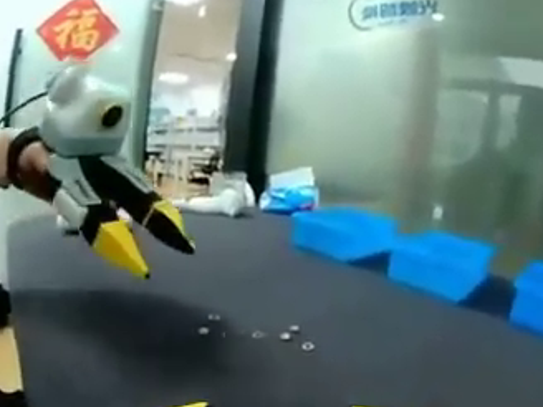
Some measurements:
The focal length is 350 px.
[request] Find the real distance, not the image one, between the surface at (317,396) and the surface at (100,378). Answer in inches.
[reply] 5.7
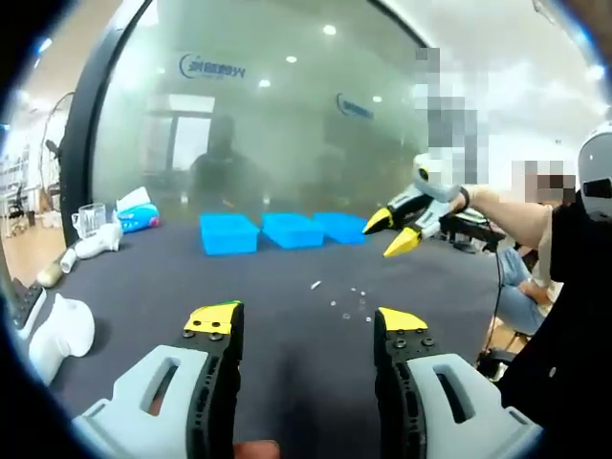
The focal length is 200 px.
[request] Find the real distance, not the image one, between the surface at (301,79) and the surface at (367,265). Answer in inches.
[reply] 27.7
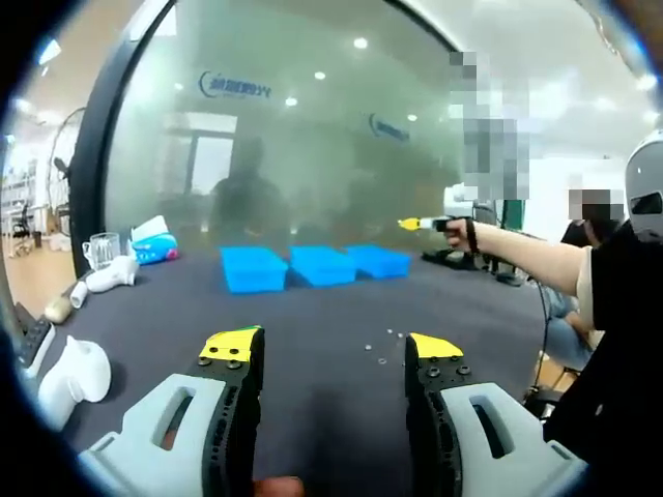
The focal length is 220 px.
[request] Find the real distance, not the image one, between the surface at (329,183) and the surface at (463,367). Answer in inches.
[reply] 28.5
